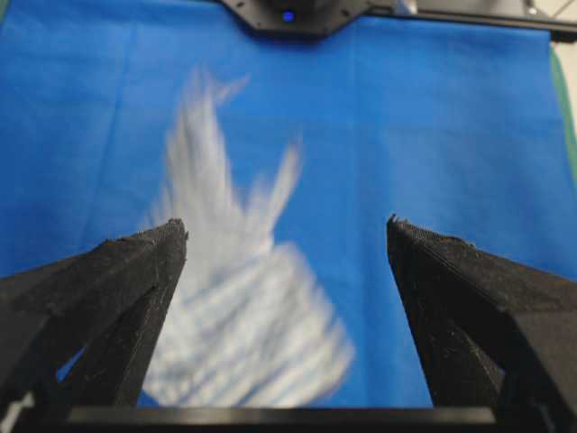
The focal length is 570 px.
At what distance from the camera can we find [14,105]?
646mm

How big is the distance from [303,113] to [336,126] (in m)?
0.042

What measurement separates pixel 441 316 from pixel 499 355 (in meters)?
0.040

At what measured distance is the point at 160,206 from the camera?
1.939 feet

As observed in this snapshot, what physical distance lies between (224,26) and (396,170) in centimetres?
28.1

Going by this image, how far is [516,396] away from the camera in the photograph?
0.089 metres

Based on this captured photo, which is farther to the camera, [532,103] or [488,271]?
[532,103]

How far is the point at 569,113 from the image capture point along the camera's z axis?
27.45 inches

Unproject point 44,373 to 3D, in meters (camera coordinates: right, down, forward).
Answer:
(-0.037, 0.026, 0.091)

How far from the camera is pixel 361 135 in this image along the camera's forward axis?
659 millimetres

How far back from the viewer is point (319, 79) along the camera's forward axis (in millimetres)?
692

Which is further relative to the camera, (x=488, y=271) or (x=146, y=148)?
(x=146, y=148)

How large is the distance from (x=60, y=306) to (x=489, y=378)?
0.293 feet

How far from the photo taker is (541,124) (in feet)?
2.252

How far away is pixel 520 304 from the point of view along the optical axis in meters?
0.095

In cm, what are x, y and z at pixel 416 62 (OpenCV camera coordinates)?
(17.4, -18.7, 71.8)

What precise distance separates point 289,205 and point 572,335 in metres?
0.515

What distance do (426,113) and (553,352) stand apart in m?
0.626

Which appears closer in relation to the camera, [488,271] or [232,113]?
[488,271]

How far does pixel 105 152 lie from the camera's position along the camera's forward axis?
622 millimetres

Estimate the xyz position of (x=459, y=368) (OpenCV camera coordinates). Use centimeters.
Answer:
(4.0, 3.5, 12.6)
